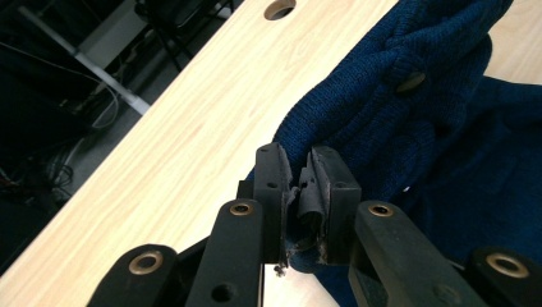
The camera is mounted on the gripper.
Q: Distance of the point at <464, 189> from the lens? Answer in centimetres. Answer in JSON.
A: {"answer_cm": 19.4}
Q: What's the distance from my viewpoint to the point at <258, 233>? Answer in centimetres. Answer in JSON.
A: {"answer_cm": 6.3}
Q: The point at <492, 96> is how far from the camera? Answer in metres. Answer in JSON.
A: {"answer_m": 0.217}
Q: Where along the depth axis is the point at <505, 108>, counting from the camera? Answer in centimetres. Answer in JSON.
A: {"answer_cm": 20.7}
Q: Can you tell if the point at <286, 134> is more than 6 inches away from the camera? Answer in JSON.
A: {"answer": false}
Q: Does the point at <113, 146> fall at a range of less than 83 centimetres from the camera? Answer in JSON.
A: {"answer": false}
